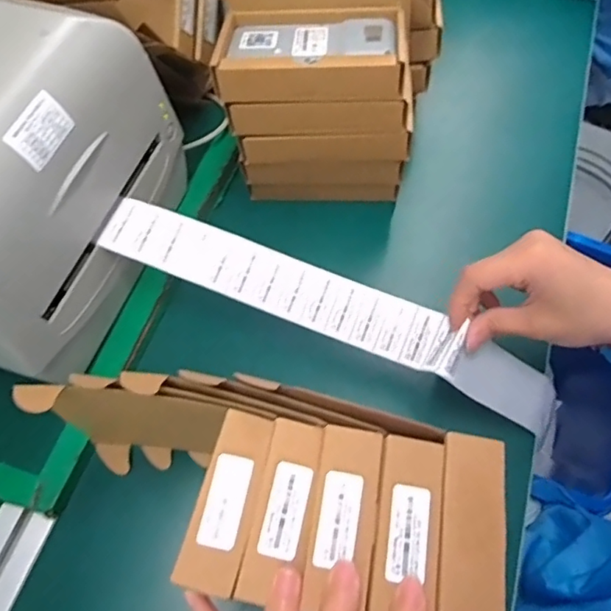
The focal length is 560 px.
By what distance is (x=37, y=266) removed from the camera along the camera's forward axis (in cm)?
33.2

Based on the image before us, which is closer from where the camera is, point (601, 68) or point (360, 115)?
point (360, 115)

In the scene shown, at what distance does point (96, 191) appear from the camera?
36.3 cm

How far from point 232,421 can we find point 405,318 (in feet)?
0.531

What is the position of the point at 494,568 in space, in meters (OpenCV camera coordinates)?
(0.081, 0.113, 0.239)

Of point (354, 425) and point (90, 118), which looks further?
point (90, 118)

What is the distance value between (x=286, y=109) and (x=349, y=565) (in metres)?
0.305

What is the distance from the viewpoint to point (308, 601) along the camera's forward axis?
0.230m

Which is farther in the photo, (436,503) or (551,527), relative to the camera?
(551,527)

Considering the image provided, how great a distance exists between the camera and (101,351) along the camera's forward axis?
40.1 centimetres

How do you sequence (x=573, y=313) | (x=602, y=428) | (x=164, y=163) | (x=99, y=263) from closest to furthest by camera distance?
(x=573, y=313) < (x=99, y=263) < (x=164, y=163) < (x=602, y=428)

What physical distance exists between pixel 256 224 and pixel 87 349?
0.603 ft

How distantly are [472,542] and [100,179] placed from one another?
30.4 cm

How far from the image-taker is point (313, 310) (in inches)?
15.10

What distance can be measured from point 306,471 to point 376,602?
61mm

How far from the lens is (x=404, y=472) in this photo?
0.833 ft

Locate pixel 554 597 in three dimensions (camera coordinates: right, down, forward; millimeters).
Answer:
(171, 200, 381)

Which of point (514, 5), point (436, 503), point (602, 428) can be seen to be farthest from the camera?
point (602, 428)

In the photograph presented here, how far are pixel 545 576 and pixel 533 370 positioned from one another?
146 millimetres

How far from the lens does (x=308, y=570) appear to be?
0.773ft

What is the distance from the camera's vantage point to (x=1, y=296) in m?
0.307

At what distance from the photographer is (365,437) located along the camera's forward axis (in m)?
0.260

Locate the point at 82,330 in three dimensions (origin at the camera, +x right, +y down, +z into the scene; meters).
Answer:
(-0.155, 0.018, 0.387)
